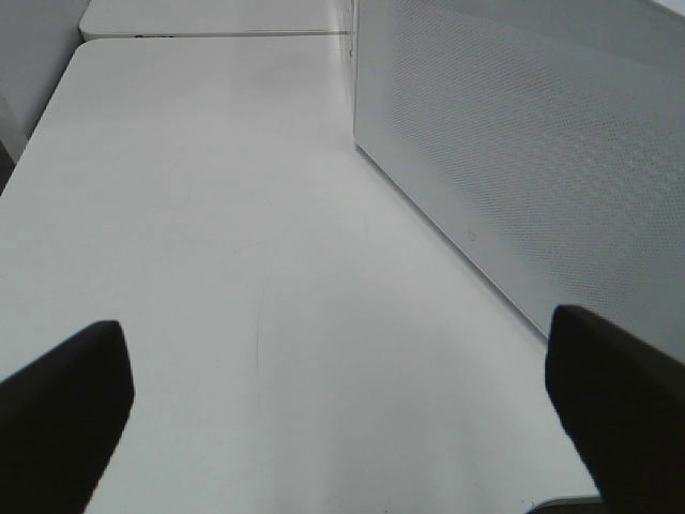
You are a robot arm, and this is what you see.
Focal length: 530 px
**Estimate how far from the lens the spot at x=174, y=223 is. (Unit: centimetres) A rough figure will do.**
50 cm

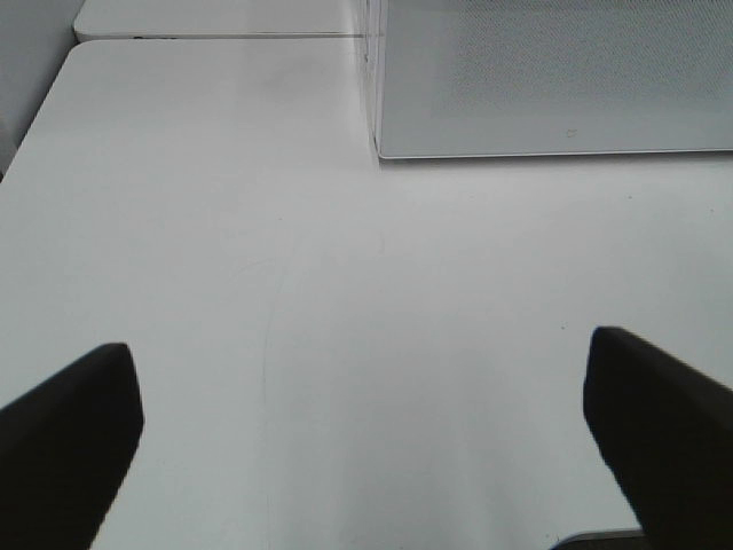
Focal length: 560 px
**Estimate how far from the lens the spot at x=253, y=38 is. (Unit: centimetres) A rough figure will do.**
72 cm

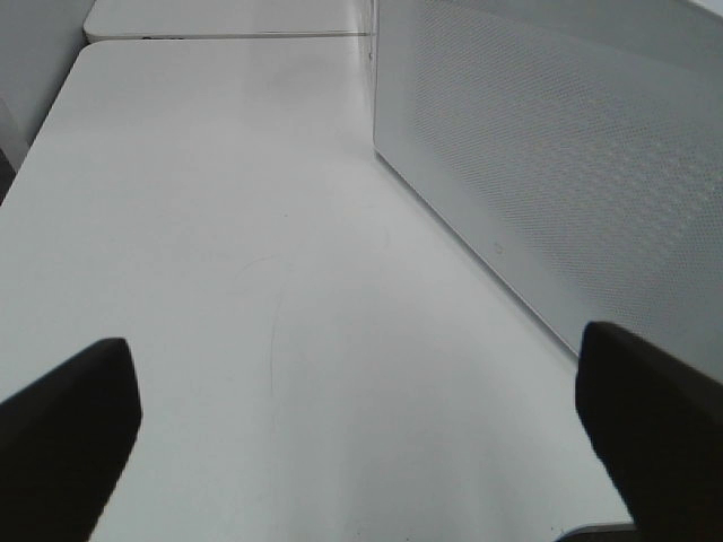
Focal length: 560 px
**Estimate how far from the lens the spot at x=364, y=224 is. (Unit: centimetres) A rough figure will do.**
50 cm

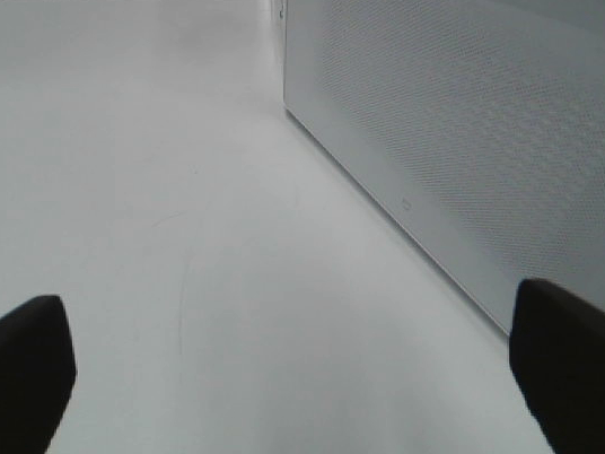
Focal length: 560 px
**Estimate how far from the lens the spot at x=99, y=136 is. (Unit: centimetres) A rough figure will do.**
52 cm

